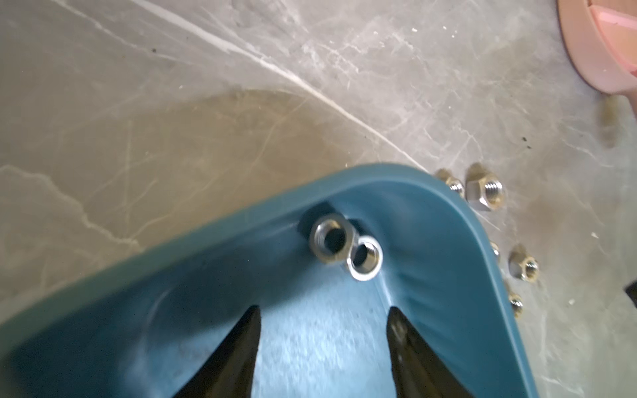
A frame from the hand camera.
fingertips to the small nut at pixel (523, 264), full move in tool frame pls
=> right 15.7 cm, down 3.6 cm, forward 6.7 cm
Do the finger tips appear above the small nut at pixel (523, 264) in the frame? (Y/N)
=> N
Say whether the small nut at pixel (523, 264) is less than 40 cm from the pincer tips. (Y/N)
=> Y
